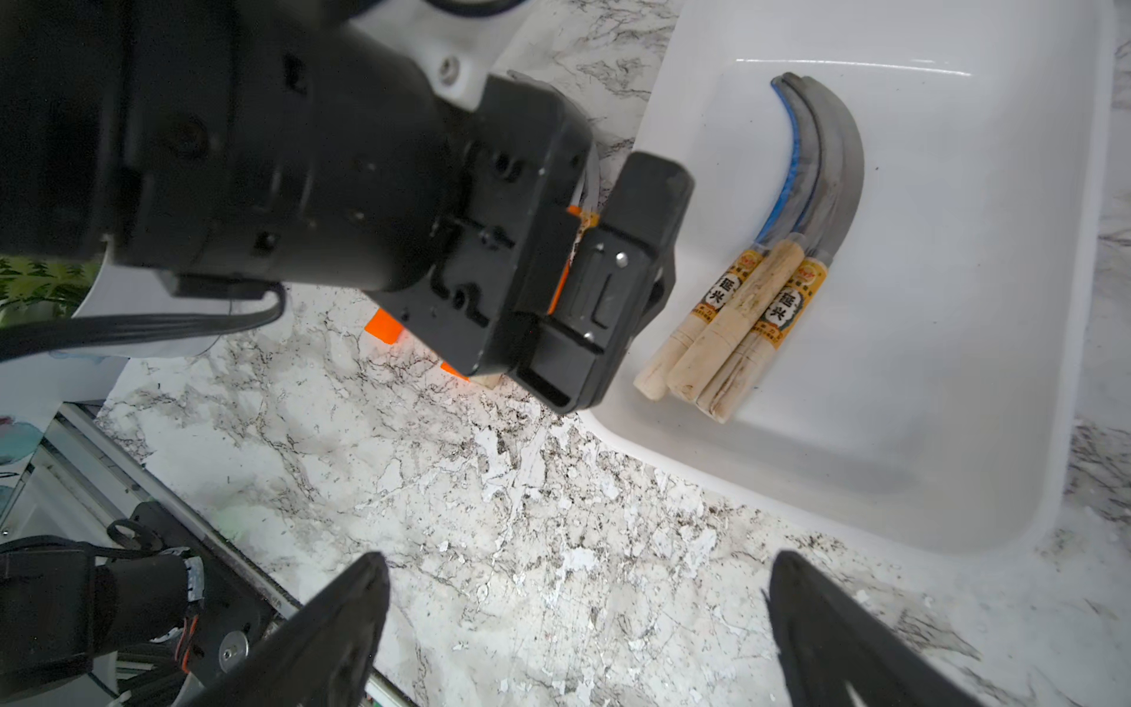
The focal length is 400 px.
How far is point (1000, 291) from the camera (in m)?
0.262
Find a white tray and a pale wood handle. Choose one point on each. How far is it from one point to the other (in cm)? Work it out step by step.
White tray: at (897, 438), depth ≈ 25.9 cm
Pale wood handle: at (704, 357), depth ≈ 26.7 cm
Offset in the image plane ≈ 13.2 cm
Depth offset = 26.7 − 25.9 = 0.8 cm
Total distance = √(offset in the image plane² + depth offset²) = √(13.2² + 0.8²) = 13.2 cm
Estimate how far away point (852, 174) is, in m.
0.302
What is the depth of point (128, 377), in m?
0.463
